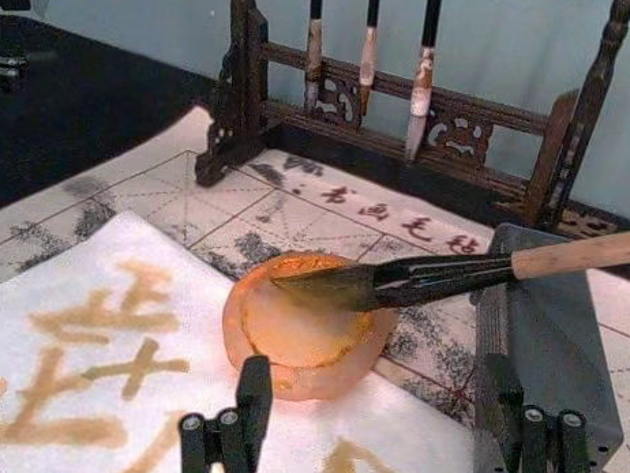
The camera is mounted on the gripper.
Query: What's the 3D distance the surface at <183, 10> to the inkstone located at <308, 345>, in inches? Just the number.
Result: 18.5
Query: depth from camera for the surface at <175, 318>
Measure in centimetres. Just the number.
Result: 32.1
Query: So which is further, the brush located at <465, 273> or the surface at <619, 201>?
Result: surface at <619, 201>
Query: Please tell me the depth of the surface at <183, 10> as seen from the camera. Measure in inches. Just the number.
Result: 23.9
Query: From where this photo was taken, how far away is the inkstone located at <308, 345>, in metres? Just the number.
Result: 0.293
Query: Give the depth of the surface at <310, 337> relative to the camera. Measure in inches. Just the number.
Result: 11.7
